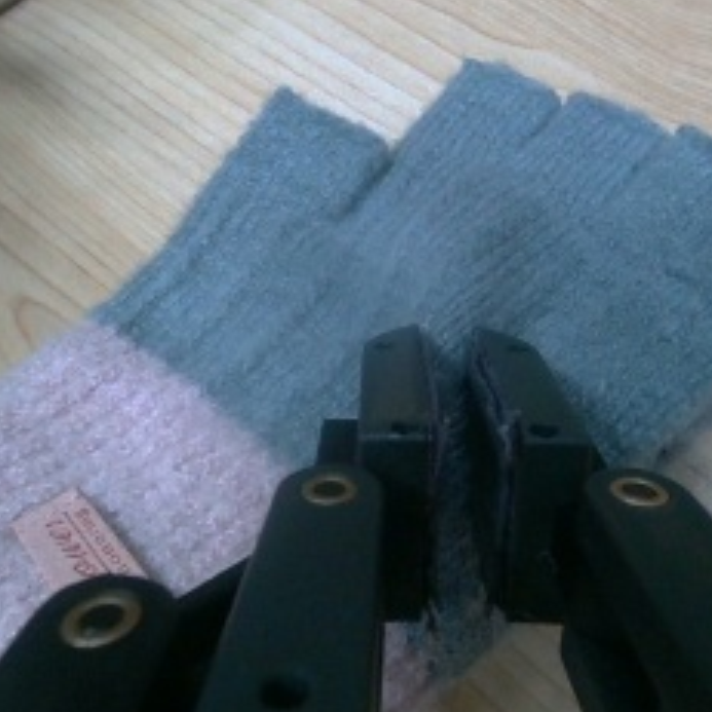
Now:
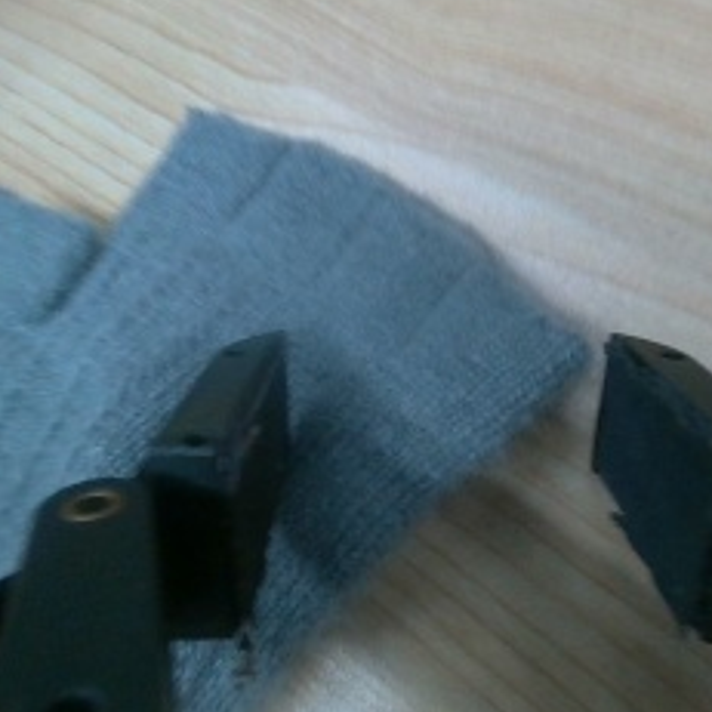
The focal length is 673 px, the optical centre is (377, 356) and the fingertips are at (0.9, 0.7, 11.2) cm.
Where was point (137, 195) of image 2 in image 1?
[420, 123]
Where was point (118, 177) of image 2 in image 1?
[361, 110]
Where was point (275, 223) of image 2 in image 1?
[563, 154]
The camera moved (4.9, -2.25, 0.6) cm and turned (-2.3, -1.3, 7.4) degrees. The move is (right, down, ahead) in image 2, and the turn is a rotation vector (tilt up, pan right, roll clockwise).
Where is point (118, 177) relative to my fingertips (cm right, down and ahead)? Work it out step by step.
Same point in image 1: (361, 110)
Lens distortion: small
With the camera's turn undone = (361, 110) rotated by (2.3, 1.3, -7.4) degrees = (342, 82)
Shift in x = 342 − 118 = 224 px
Pixels from centre = 342 − 377 = -35 px
Depth = (focal length × move right − pixels from centre × move ahead) ÷ shift = (673 × 4.9 − (-35) × 0.6) ÷ 224 = (3297.7 − (-21)) ÷ 224 = 3318.7 ÷ 224 = 14.8 cm
Right of the camera = (x − centre x) × depth ÷ focal length = (118 − 377) × 14.8 ÷ 673 = -5.7 cm
Down from the camera = (y − centre y) × depth ÷ focal length = (177 − 356) × 14.8 ÷ 673 = -3.9 cm
Offset = (right, down, depth) − fingertips = (-5.7, -3.9, 14.8) − (0.9, 0.7, 11.2) = (-6.6, -4.6, 3.6) cm
Would the fingertips close on that exact spot? no
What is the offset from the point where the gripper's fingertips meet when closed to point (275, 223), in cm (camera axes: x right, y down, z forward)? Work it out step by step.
Same point in image 1: (563, 154)
Lens distortion: small
With the camera's turn undone = (563, 154) rotated by (2.3, 1.3, -7.4) degrees = (552, 99)
Shift in x = 552 − 275 = 277 px
Pixels from centre = 552 − 377 = 175 px
Depth = (focal length × move right − pixels from centre × move ahead) ÷ shift = (673 × 4.9 − 175 × 0.6) ÷ 277 = (3297.7 − 105) ÷ 277 = 3192.7 ÷ 277 = 11.5 cm
Right of the camera = (x − centre x) × depth ÷ focal length = (275 − 377) × 11.5 ÷ 673 = -1.7 cm
Down from the camera = (y − centre y) × depth ÷ focal length = (223 − 356) × 11.5 ÷ 673 = -2.3 cm
Offset = (right, down, depth) − fingertips = (-1.7, -2.3, 11.5) − (0.9, 0.7, 11.2) = (-2.6, -3.0, 0.3) cm
Would the fingertips close on that exact spot? no
